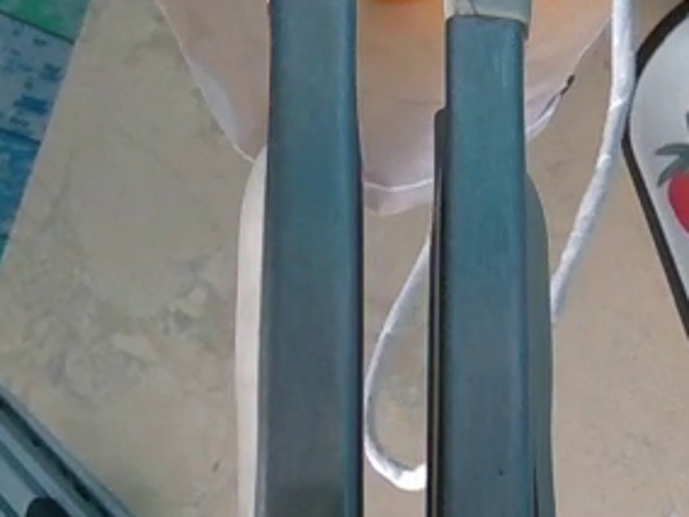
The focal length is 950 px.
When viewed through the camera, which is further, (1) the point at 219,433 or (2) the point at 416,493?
(1) the point at 219,433

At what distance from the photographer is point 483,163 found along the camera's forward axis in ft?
0.279

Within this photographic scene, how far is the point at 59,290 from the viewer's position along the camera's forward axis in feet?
2.107

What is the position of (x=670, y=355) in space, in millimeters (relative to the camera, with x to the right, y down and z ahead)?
(123, 37, 350)

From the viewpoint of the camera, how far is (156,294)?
57.0 cm

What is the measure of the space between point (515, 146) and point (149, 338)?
50.3 centimetres

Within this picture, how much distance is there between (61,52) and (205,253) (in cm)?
29.1

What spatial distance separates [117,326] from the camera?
0.590 meters

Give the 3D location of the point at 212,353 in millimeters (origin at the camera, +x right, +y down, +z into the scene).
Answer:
(-72, 53, 526)

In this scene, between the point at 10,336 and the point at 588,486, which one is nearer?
the point at 588,486

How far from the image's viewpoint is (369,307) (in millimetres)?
454

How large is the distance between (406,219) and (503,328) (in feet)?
1.214

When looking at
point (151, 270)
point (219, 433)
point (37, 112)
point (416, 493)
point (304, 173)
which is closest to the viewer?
point (304, 173)

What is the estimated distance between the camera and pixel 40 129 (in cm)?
76.5

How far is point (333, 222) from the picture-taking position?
0.084 meters

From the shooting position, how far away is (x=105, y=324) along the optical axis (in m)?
0.601

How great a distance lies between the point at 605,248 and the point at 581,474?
0.090 metres

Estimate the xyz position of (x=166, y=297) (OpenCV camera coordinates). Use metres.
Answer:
(-0.104, 0.024, 0.564)

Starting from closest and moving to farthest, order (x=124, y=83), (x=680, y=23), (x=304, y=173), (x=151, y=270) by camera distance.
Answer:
(x=304, y=173) → (x=680, y=23) → (x=151, y=270) → (x=124, y=83)

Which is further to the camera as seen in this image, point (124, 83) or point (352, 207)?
point (124, 83)

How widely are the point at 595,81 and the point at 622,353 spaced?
114 millimetres

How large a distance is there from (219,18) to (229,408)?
0.277 meters

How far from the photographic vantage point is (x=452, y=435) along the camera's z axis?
78 mm
